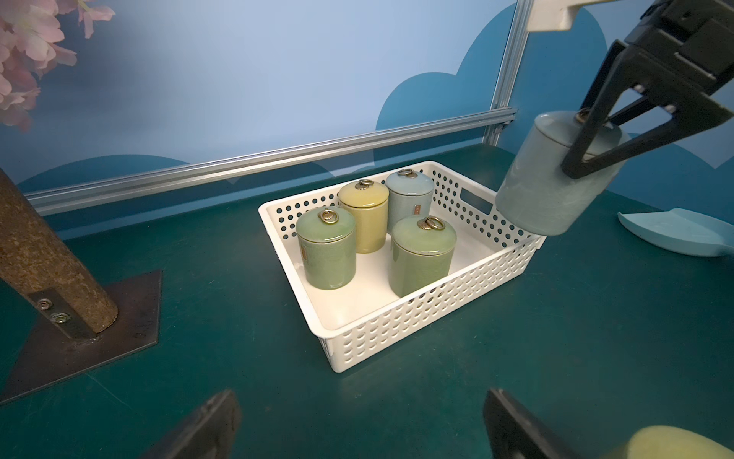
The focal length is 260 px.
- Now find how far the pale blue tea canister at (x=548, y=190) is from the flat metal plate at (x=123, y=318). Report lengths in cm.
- Straight line: 49.1 centimetres.
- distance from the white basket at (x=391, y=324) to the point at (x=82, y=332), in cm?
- I get 34.5 centimetres.
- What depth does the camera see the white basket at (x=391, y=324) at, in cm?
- Roughly 26.1 centimetres from the viewpoint.
